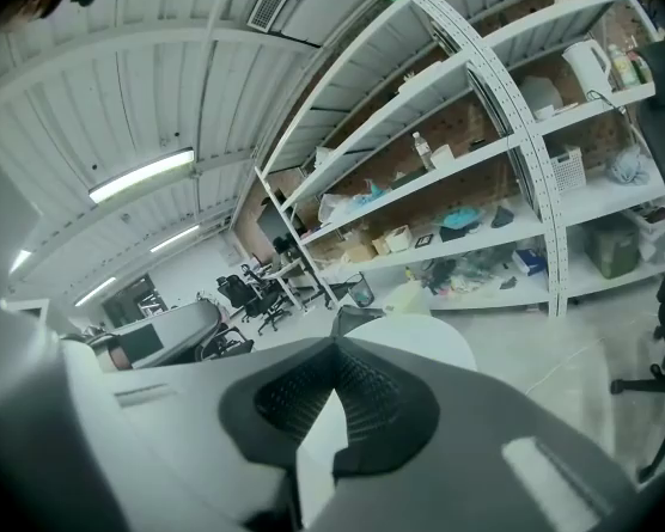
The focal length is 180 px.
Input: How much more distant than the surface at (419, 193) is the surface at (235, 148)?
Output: 0.97 m
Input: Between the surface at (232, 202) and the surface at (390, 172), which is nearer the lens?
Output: the surface at (390, 172)
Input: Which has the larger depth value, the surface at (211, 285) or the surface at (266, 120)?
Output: the surface at (211, 285)
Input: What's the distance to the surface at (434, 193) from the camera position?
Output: 1.29 m
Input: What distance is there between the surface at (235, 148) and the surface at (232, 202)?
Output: 1.98 m
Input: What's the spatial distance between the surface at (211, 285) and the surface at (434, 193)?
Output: 5.40 m
